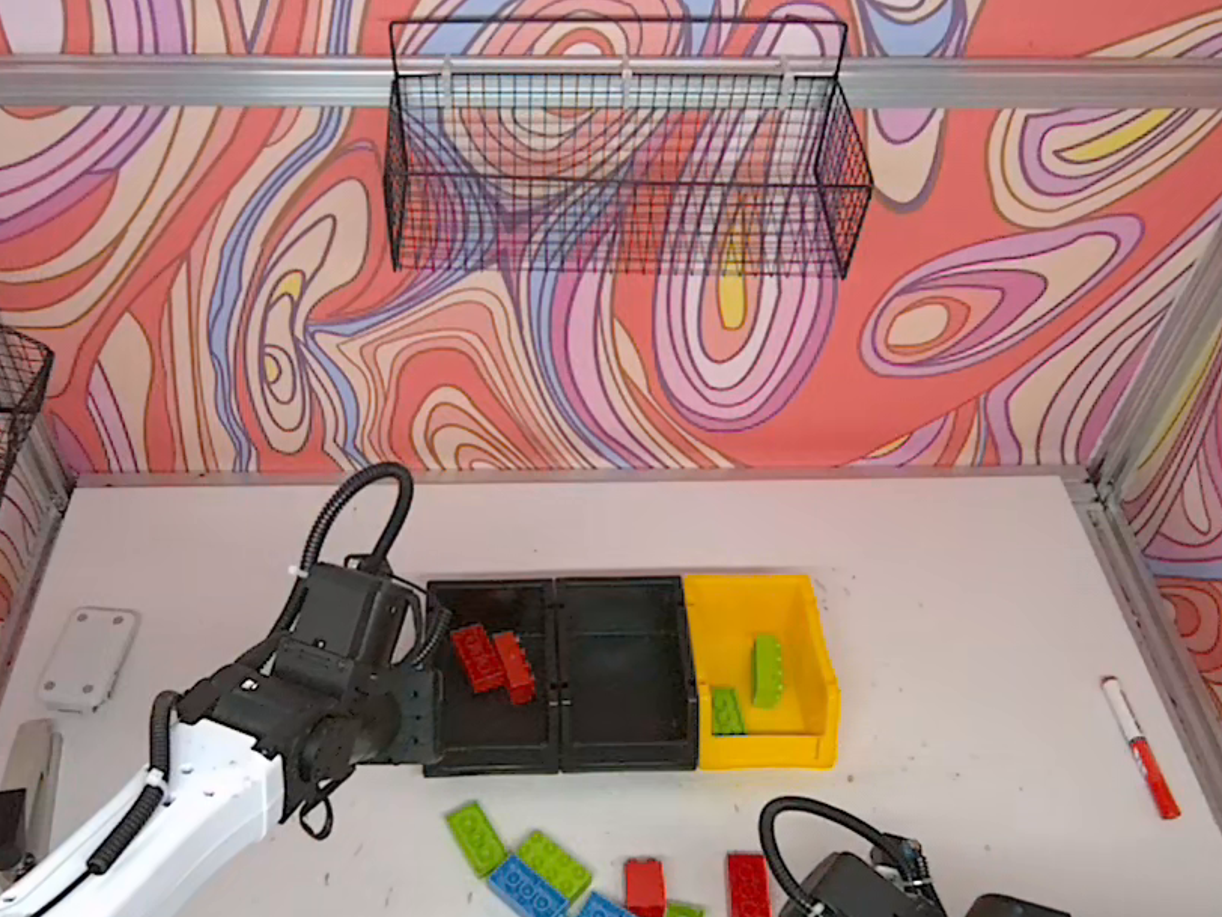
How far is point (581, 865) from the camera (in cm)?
93.6
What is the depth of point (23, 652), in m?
1.099
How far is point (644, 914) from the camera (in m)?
0.889
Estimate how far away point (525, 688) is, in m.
1.041
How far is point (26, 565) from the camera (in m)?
1.217
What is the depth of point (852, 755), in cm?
101.2
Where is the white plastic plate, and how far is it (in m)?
(94, 648), 1.073 m
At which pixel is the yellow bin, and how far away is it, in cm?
(726, 616), 107.8 cm
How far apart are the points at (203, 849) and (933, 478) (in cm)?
101.2
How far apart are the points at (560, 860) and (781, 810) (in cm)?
26.0
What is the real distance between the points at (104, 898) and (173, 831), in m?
0.046
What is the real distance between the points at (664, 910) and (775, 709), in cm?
24.1
